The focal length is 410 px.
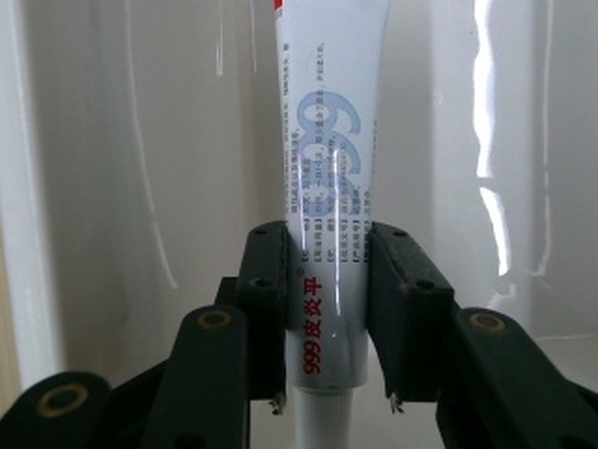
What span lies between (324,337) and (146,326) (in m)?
0.14

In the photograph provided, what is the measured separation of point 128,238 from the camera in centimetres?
19.1

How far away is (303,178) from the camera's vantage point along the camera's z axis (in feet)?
0.28

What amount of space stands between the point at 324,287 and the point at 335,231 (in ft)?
0.04

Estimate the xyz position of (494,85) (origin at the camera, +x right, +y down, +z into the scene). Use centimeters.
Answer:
(8.2, -5.8, 17.2)

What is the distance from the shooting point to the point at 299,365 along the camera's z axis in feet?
0.28

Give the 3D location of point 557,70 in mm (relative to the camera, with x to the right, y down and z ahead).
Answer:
(106, -64, 170)

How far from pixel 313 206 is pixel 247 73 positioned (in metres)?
0.12

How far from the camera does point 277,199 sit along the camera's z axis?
0.603 feet

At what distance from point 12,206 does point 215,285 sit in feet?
0.35

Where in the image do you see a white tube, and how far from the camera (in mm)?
[329,169], 85 mm

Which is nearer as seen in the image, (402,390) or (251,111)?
(402,390)

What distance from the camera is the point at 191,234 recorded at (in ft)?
0.62

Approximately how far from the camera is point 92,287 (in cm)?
19.5

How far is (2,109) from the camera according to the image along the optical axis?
188mm

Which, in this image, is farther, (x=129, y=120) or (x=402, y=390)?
(x=129, y=120)

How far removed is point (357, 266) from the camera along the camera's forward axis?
8.7cm

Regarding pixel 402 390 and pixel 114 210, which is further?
pixel 114 210
